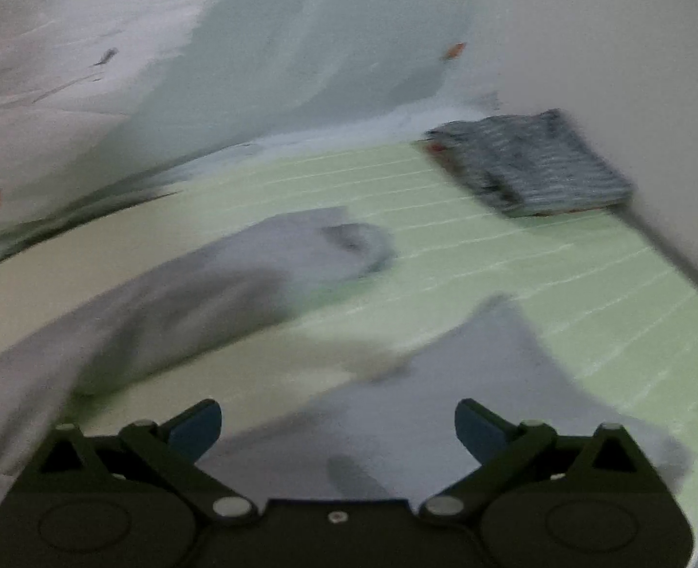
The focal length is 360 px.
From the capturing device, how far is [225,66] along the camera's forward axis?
1.340 ft

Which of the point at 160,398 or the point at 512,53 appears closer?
the point at 160,398

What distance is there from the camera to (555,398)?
219 millimetres

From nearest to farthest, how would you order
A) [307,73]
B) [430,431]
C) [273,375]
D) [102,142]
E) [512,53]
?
[430,431], [273,375], [102,142], [307,73], [512,53]

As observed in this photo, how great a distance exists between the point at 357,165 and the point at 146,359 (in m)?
0.396

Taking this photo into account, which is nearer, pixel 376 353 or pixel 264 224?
pixel 376 353

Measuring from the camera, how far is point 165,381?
0.802ft

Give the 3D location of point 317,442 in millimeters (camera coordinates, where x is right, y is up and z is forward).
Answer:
(-19, -100, 211)

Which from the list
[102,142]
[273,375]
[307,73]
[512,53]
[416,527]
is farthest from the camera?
[512,53]

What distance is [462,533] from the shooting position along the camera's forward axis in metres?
0.045

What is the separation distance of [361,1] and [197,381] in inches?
21.51

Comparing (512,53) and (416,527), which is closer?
(416,527)

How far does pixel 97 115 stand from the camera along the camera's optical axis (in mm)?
359

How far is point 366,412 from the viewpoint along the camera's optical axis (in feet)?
0.743

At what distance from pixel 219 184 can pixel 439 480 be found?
1.540 ft

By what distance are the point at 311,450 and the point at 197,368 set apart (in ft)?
0.369

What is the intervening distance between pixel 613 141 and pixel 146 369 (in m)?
0.683

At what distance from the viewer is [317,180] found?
47.9cm

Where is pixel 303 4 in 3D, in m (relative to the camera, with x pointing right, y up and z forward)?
(-0.060, 0.396, 0.391)

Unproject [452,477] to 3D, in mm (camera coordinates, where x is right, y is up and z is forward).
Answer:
(63, -115, 188)

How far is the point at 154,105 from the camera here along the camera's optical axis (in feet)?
1.298

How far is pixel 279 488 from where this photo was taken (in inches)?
7.38

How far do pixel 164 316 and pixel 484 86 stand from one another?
69.2cm
